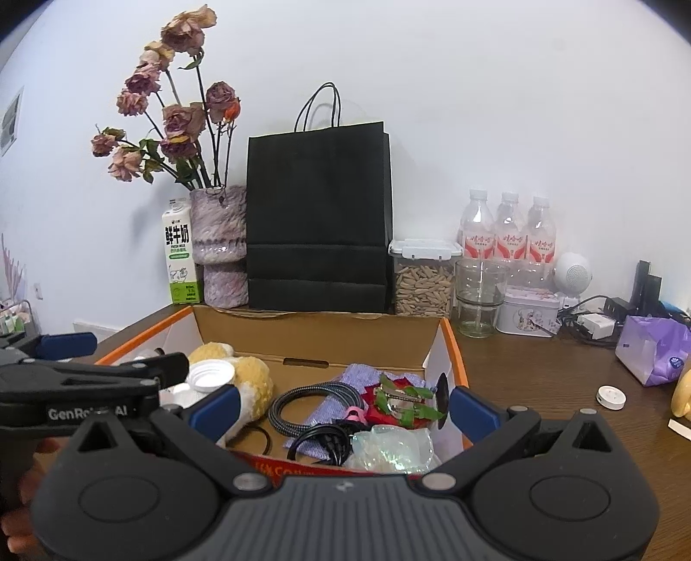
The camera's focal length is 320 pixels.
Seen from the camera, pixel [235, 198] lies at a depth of 554 millimetres.
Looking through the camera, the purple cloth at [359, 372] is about 355 millimetres away.
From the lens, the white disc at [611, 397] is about 271 millimetres away.
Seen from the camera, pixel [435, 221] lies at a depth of 578 millimetres.
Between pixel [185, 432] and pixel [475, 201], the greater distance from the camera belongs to pixel [475, 201].
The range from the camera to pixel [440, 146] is 527 millimetres.
